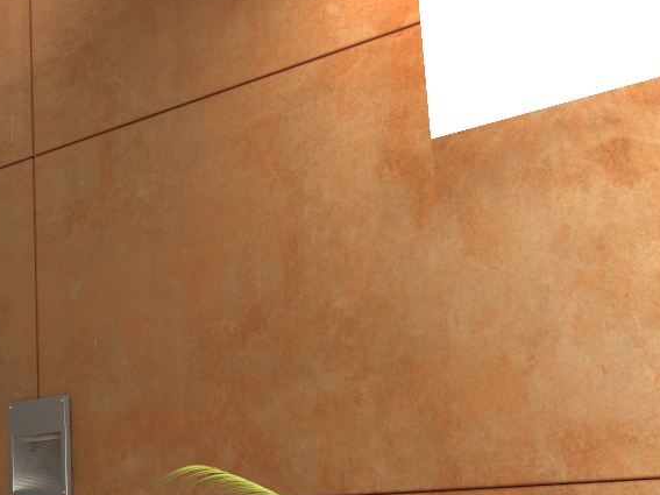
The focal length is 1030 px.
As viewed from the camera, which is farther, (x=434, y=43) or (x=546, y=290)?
(x=434, y=43)

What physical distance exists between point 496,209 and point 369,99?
40 centimetres

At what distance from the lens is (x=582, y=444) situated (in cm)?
189

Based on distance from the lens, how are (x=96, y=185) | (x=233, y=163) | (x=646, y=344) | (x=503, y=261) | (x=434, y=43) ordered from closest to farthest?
(x=646, y=344) → (x=503, y=261) → (x=434, y=43) → (x=233, y=163) → (x=96, y=185)

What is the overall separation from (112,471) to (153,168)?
76 cm

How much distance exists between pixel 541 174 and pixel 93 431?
1.29 m

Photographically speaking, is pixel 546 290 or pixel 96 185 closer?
pixel 546 290

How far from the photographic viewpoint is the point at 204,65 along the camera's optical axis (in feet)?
8.35

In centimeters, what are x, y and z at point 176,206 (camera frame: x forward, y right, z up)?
(253, -38, 10)

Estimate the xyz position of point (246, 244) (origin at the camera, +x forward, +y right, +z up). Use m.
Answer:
(2.39, -0.19, 0.01)

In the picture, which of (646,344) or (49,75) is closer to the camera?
(646,344)

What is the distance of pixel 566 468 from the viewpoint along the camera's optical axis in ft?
6.22

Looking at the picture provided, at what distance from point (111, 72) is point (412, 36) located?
90cm

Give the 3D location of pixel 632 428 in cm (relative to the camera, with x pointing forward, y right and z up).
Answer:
(184, 54, -32)

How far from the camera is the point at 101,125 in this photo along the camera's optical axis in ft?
8.90

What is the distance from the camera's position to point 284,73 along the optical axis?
240cm

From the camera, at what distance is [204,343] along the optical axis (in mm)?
2411

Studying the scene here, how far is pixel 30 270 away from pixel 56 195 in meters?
0.22

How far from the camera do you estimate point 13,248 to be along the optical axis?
284 centimetres

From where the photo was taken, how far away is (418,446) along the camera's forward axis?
2.07 metres

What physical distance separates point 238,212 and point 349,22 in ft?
1.63

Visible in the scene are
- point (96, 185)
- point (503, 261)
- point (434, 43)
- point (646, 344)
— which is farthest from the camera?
point (96, 185)

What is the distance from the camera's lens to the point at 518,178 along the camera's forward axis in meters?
2.04
